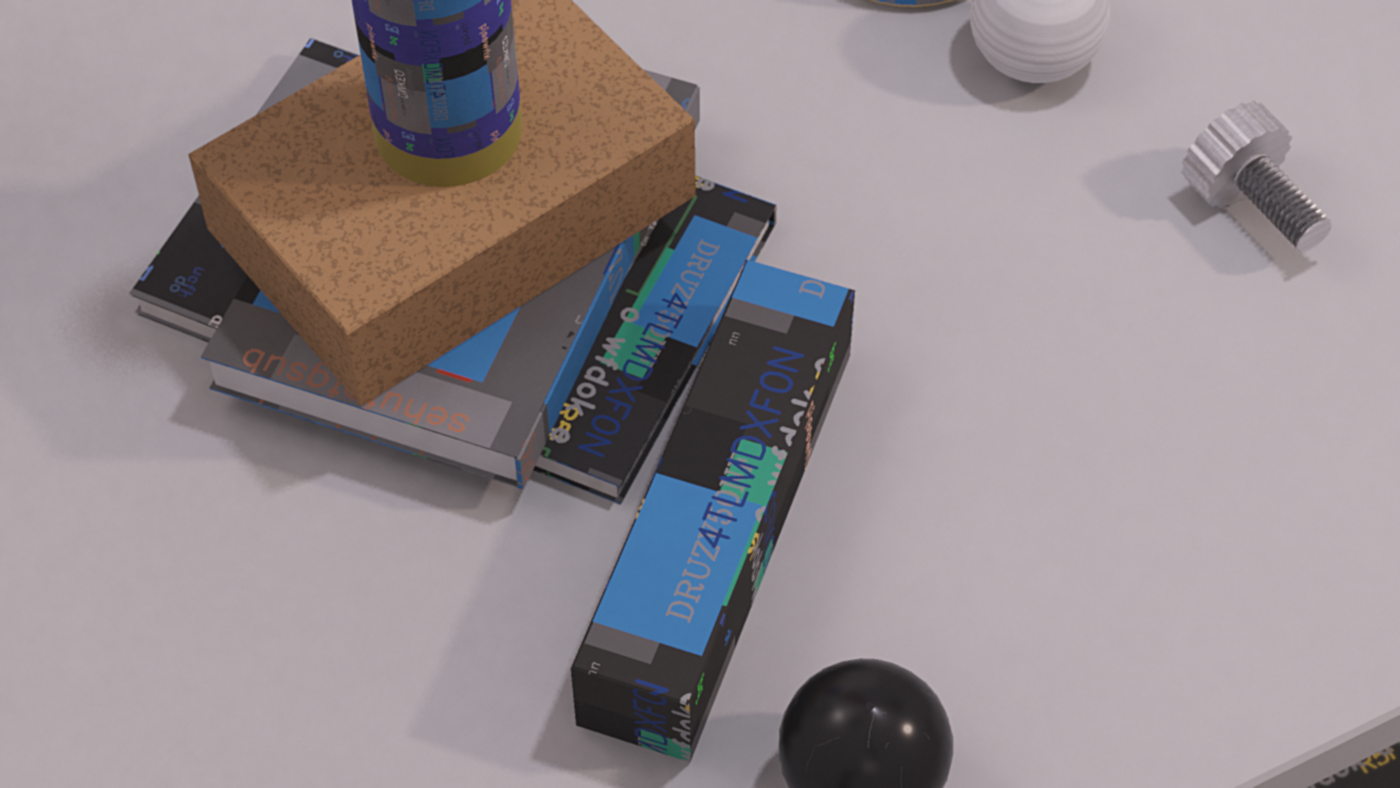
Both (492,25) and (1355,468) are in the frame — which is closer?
(492,25)

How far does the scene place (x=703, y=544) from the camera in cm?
83.9

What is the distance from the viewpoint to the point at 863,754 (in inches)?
31.04

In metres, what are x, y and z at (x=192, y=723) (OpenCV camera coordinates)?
(-0.164, 0.107, 0.851)

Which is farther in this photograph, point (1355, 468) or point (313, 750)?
point (1355, 468)

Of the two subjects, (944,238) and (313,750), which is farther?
(944,238)

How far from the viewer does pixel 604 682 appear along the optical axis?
816 mm

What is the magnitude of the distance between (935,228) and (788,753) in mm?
239

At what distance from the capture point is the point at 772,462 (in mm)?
856

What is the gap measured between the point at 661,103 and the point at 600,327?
3.25 inches

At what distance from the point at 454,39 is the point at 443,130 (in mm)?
43

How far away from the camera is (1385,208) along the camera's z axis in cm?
96.5

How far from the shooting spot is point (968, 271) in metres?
0.950

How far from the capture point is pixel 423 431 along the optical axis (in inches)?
34.70

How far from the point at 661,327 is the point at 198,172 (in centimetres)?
16.7

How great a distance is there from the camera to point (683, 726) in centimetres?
82.2

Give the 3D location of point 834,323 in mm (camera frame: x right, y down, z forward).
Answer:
(45, -24, 887)

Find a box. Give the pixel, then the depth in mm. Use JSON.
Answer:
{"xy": [434, 248], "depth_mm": 862}
